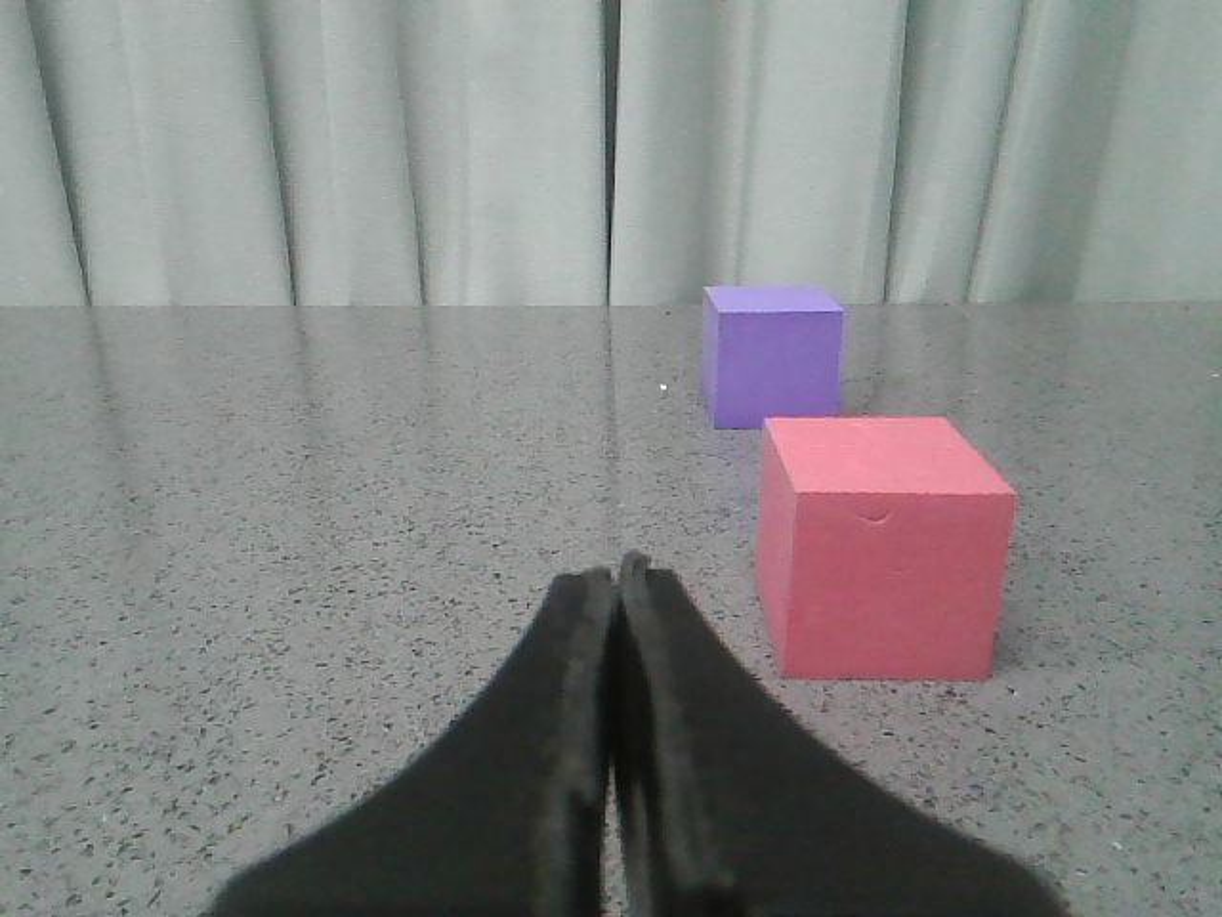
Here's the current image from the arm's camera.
Input: If the gripper fingers can only open to 10 cm, is the pinkish-red cube near (884, 514) too wide to fit between them?
Output: No.
Input: If someone slid the purple cube near (774, 339) over to the pinkish-red cube near (884, 514), would it travel up or down in the frame?
Output: Down.
Input: Picture the camera frozen in place: which way must the pinkish-red cube near (884, 514) move to reach the horizontal centre of the image?
Output: Left.
Input: camera-relative depth of the pinkish-red cube near (884, 514) versus the purple cube near (774, 339): farther or closer?
Output: Closer.
